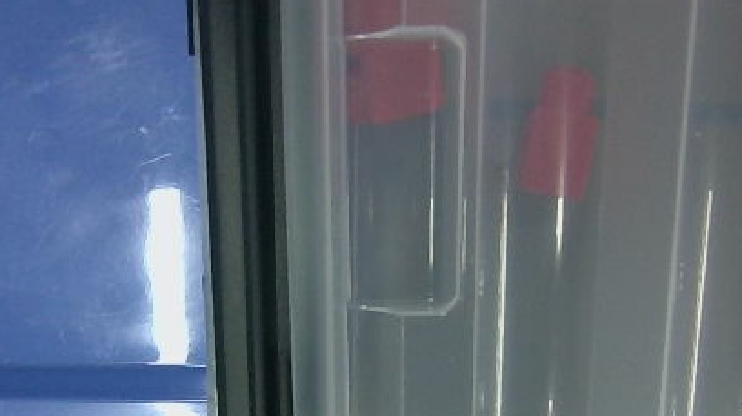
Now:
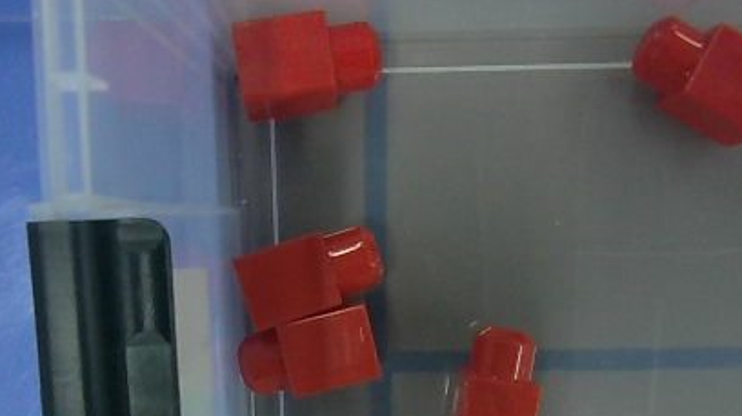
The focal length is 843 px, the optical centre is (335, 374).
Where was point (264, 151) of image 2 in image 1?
out of view
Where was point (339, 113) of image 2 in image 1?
out of view
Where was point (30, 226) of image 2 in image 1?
out of view
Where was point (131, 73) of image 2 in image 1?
out of view
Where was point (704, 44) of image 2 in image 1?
out of view
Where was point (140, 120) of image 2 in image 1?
out of view
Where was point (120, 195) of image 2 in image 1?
out of view
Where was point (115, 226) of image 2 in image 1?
out of view
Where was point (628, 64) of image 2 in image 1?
out of view
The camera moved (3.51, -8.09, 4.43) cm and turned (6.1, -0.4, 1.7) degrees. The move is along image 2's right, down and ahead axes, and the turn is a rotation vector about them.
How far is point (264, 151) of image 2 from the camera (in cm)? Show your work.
Same point in image 1: out of view, so can't triangulate
Estimated depth ≈ 36.1 cm
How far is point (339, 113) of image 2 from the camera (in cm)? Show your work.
Same point in image 1: out of view, so can't triangulate
Estimated depth ≈ 36.0 cm
